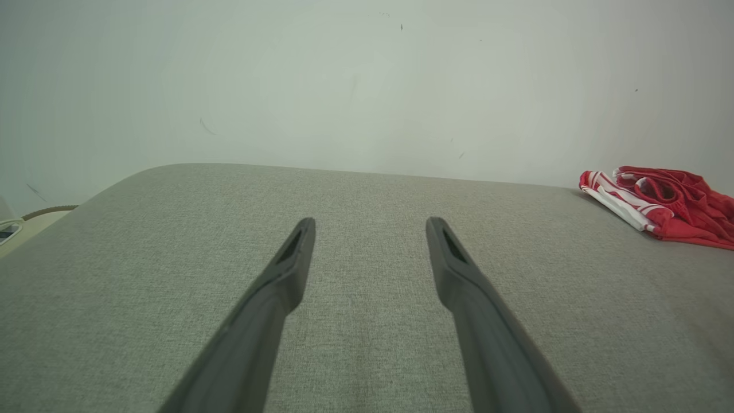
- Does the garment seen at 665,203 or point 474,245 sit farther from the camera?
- The garment seen at 665,203 is the farther one.
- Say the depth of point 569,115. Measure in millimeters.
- It's roughly 576 mm from the lens.
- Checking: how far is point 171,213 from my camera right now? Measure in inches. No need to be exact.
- 12 in.
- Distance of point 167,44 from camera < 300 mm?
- no
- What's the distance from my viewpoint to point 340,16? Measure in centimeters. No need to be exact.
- Around 48 cm.
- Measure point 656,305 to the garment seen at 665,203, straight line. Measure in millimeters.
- Estimated: 203 mm.
